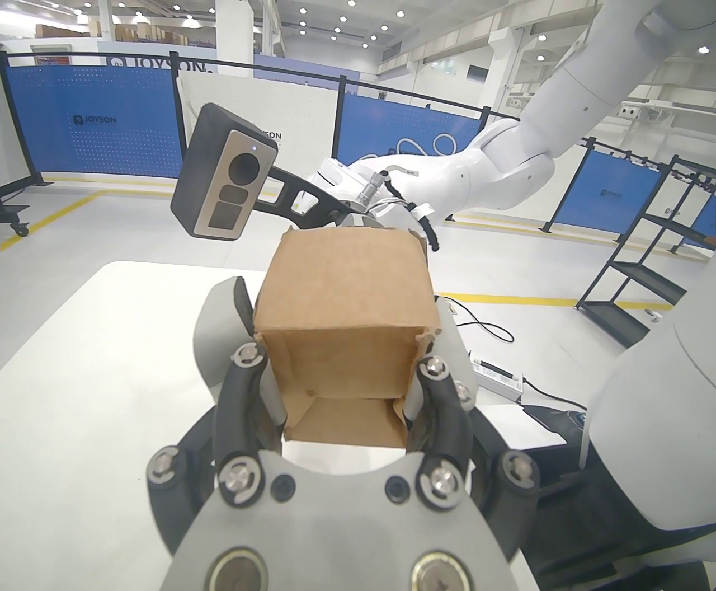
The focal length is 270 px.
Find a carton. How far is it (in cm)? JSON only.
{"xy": [347, 319], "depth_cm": 9.4}
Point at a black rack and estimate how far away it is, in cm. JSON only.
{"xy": [607, 314], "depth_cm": 181.1}
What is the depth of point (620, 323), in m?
1.741
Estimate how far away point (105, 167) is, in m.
2.452
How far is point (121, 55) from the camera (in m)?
2.014
